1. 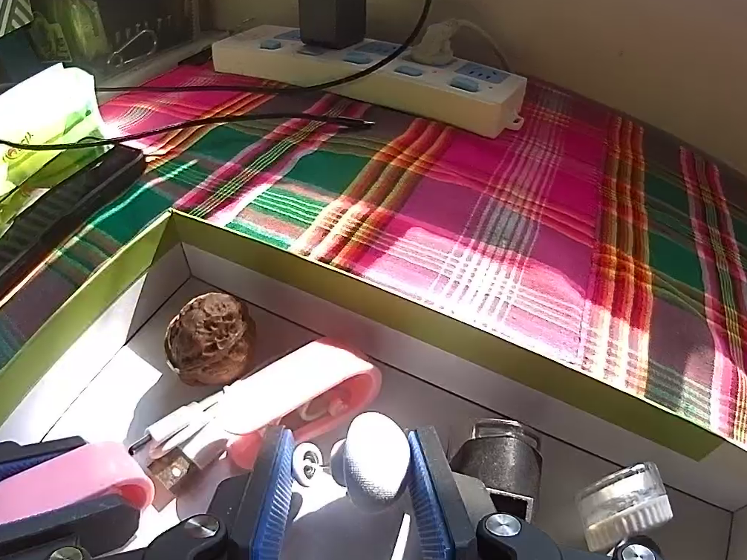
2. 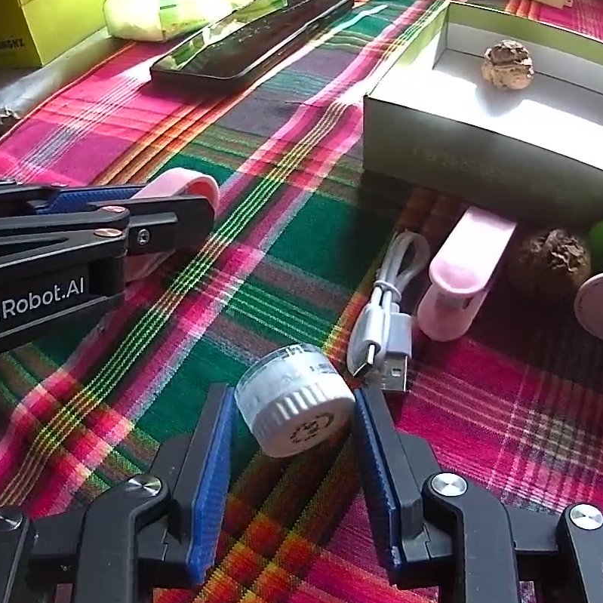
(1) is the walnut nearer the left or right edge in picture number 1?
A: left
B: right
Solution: A
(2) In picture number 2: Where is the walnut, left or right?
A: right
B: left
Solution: A
